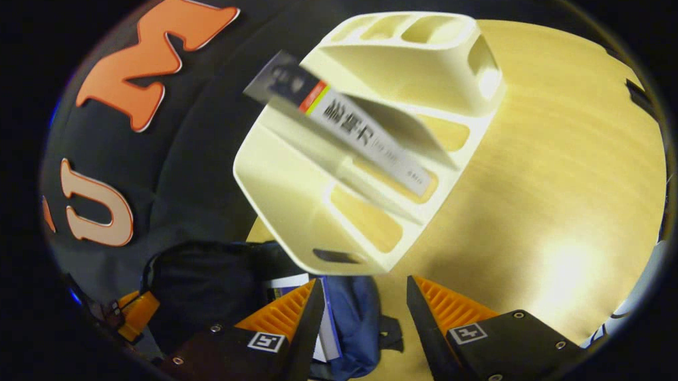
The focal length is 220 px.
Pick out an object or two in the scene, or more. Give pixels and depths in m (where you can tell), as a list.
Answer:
- book [352, 131]: 0.152 m
- bookshelf [405, 48]: 0.171 m
- table [564, 266]

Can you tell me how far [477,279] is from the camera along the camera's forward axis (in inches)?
7.47

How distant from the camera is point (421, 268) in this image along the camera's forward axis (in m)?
0.244

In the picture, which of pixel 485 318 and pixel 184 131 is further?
pixel 184 131

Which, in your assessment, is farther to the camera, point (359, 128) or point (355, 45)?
point (355, 45)

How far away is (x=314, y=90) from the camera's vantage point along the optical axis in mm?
123

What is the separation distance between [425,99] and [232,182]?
490 mm

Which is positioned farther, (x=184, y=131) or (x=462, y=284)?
(x=184, y=131)

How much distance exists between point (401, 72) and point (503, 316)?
0.977 ft

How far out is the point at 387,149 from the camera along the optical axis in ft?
0.587

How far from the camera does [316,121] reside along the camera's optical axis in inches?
5.44

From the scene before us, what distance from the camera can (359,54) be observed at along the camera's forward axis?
23.5 cm

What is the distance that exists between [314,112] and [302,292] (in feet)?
0.441

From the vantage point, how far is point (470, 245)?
0.208 meters

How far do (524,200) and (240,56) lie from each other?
1.869 ft

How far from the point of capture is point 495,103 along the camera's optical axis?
20.6cm

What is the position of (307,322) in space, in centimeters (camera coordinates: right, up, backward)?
(-1.9, -8.4, -9.7)

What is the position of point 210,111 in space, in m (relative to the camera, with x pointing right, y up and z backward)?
(-0.283, 0.195, -0.373)
